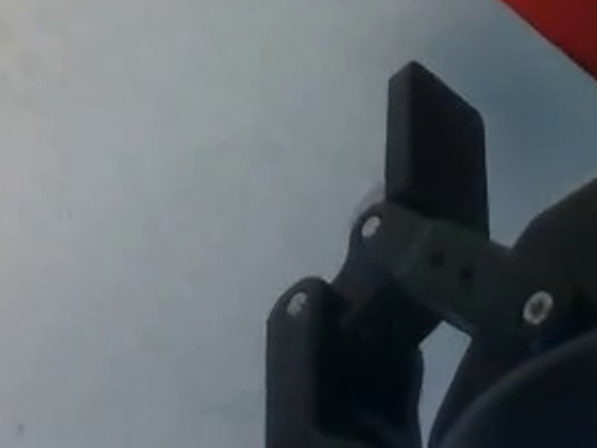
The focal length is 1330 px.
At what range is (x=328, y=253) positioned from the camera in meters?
0.38

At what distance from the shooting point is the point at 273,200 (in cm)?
36.2

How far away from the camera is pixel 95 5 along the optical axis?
0.31 meters

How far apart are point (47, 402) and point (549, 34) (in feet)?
0.81

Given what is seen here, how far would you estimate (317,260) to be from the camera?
1.247 ft

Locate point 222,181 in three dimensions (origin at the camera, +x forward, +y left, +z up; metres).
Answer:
(0.357, 0.020, 0.011)

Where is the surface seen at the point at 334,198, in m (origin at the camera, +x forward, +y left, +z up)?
(0.360, -0.010, 0.007)

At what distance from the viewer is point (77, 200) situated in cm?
36.5

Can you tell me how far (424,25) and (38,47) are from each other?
91mm

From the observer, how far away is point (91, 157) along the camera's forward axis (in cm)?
35.2

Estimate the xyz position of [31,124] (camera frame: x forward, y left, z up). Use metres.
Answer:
(0.344, 0.066, 0.025)

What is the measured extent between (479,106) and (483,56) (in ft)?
0.06

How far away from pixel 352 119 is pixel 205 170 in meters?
0.04

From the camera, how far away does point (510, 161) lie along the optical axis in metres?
0.35

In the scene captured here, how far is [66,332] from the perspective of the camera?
0.41 m

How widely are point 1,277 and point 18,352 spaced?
0.119 feet

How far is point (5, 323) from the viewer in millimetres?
408
